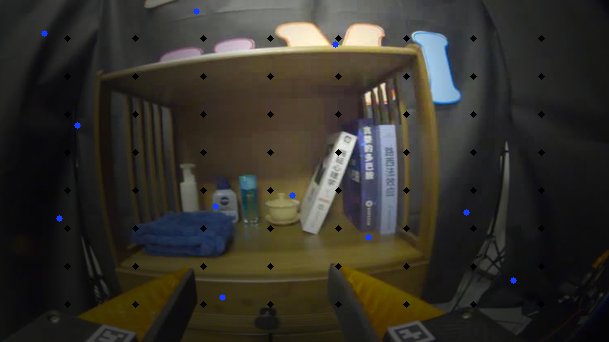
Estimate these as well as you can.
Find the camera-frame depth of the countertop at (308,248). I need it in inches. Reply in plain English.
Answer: 19.8 inches from the camera.
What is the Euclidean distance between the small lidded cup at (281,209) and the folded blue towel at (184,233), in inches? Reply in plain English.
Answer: They're about 9.6 inches apart.
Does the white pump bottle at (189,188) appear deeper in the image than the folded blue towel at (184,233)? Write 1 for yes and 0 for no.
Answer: 1
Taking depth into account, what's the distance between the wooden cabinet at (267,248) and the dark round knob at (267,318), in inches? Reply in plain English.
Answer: Roughly 7.0 inches in a straight line.
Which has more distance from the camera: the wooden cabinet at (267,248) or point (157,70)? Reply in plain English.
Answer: That's the wooden cabinet at (267,248).
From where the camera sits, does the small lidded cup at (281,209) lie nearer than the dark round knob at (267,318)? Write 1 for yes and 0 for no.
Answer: 0
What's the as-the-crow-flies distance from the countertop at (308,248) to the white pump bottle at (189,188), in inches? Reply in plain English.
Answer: 13.5 inches or so.
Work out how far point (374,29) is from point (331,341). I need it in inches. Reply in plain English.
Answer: About 37.9 inches apart.
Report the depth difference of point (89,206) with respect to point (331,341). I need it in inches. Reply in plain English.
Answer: Point (89,206) is farther by 10.7 inches.
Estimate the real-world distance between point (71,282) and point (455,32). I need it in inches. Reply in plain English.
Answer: Approximately 67.1 inches.
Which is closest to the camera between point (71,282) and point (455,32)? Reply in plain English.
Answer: point (71,282)
